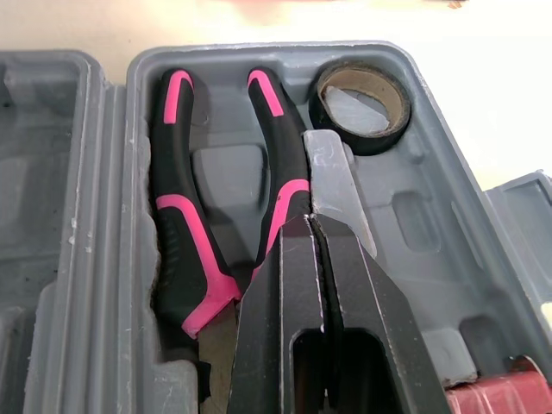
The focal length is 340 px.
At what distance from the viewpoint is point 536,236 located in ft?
0.357

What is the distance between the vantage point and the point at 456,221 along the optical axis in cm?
11.6

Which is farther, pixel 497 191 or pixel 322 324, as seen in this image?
pixel 497 191

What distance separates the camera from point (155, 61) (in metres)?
0.123

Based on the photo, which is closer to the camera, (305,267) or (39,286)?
(305,267)

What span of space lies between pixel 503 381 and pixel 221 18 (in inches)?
7.49

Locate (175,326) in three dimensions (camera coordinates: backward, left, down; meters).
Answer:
(-0.089, 0.027, 0.032)

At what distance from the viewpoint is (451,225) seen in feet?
0.387

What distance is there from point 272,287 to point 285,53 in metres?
0.101

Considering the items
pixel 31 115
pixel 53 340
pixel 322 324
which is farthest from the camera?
pixel 31 115

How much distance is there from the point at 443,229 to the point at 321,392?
0.268ft

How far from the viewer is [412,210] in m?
0.126

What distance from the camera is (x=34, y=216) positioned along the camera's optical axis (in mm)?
109

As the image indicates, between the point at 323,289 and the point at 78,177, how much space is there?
0.077 metres

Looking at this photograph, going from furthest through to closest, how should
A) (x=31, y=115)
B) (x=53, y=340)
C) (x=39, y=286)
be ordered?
(x=31, y=115), (x=39, y=286), (x=53, y=340)

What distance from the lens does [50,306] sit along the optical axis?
0.084m

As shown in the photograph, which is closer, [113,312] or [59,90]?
[113,312]

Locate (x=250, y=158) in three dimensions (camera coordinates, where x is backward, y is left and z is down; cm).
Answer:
(-12.7, 1.0, -1.8)

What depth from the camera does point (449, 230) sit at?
0.118 meters

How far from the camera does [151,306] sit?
0.088 metres

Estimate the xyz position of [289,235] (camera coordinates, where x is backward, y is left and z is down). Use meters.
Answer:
(-0.080, -0.003, 0.007)

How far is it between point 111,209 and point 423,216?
105 mm

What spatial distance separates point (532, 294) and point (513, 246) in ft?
0.051
